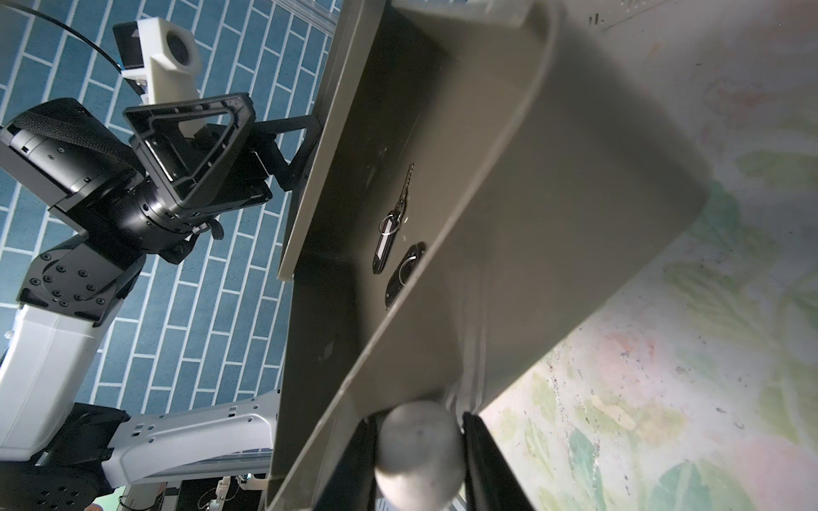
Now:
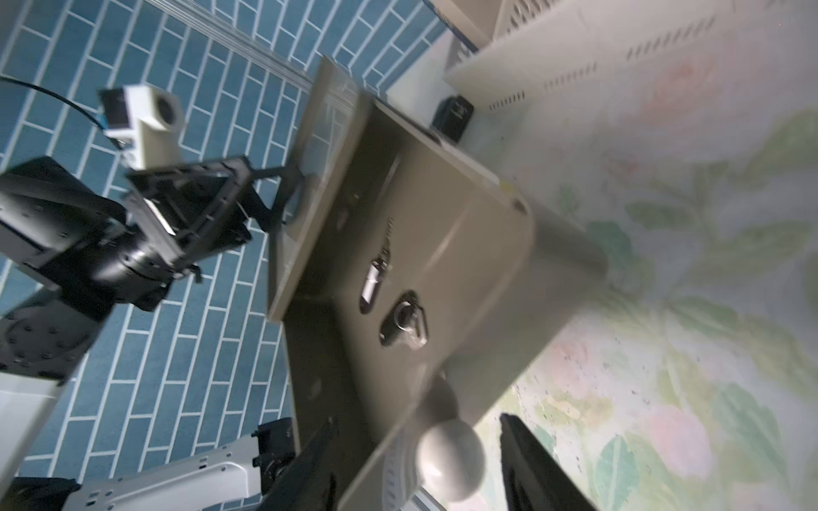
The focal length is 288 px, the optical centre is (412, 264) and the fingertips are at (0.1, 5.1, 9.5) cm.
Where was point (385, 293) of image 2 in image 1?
[397, 248]
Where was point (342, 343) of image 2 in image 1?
[353, 310]
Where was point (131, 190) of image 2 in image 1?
[134, 131]
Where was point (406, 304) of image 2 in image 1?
[412, 258]
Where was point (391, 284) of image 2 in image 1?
[404, 239]
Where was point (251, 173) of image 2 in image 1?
[252, 114]
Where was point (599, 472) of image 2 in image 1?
[655, 500]
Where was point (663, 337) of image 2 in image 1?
[779, 341]
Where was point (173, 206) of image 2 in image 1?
[174, 150]
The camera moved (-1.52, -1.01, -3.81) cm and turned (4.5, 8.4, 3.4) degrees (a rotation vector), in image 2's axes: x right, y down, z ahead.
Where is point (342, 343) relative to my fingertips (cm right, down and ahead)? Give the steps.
Same point in image 1: (353, 310)
Lens distortion: small
Without the rotation = (353, 310) rotated by (-4.5, -8.4, -3.4) degrees = (310, 341)
Parallax in x = 310 - 342 = -32 px
Pixels from centre = 310 - 412 = -102 px
Depth = (focal length * move right - pixels from centre * move ahead) / parallax = (288 * (-1.52) - (-102) * (-3.81)) / (-32) = (-437.76 - 388.62) / (-32) = -826.38 / (-32) = 25.8 cm
Right of the camera ≈ -6.2 cm
Down from the camera ≈ 6.7 cm
From the fingertips = (right, down, depth) - fingertips = (-6.2, 6.7, 25.8) - (0.1, 5.1, 9.5) = (-6.3, 1.6, 16.3) cm
Between the fingers? no
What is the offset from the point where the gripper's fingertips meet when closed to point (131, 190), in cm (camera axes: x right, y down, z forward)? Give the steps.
Same point in image 1: (134, 131)
Lens distortion: small
Without the rotation = (134, 131) rotated by (-4.5, -8.4, -3.4) degrees = (42, 157)
Parallax in x = 42 - 131 = -89 px
Pixels from centre = 42 - 412 = -370 px
Depth = (focal length * move right - pixels from centre * move ahead) / parallax = (288 * (-1.52) - (-370) * (-3.81)) / (-89) = (-437.76 - 1409.7) / (-89) = -1847.46 / (-89) = 20.8 cm
Right of the camera ≈ -20.4 cm
Down from the camera ≈ -5.0 cm
From the fingertips = (right, down, depth) - fingertips = (-20.4, -5.0, 20.8) - (0.1, 5.1, 9.5) = (-20.5, -10.1, 11.3) cm
Between the fingers? no
